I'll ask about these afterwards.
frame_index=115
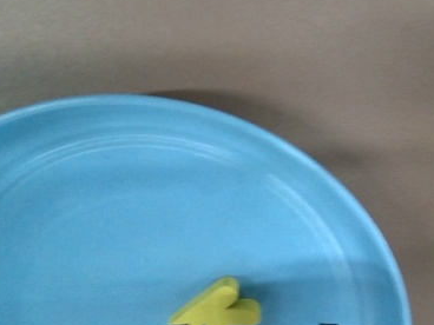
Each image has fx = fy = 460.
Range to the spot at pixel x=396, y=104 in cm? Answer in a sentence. The range from the camera to the spot at pixel x=396, y=104 is 16.0 cm.
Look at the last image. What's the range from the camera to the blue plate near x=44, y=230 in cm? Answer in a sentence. The blue plate near x=44, y=230 lies at roughly 17.8 cm from the camera.
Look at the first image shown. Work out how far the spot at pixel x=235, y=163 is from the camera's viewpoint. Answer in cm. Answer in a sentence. Along the camera's viewing axis, the spot at pixel x=235, y=163 is 16.0 cm out.
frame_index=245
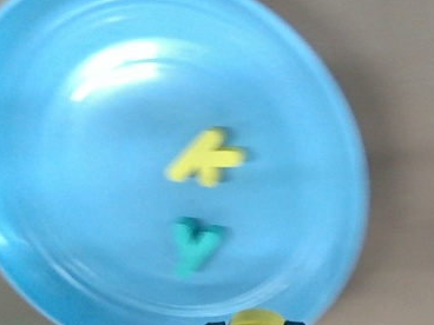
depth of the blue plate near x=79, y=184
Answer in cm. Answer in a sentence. The blue plate near x=79, y=184 has a depth from the camera of 24.6 cm.
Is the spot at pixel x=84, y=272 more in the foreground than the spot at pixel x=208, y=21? No.
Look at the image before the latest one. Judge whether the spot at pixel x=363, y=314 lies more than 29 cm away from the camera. No.
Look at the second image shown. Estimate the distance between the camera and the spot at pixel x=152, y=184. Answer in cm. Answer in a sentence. From where the picture was taken, the spot at pixel x=152, y=184 is about 23.5 cm away.
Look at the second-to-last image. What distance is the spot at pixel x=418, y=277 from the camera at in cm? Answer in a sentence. Measured from the camera, the spot at pixel x=418, y=277 is 17.7 cm away.
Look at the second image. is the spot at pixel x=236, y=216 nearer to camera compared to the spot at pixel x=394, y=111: No.
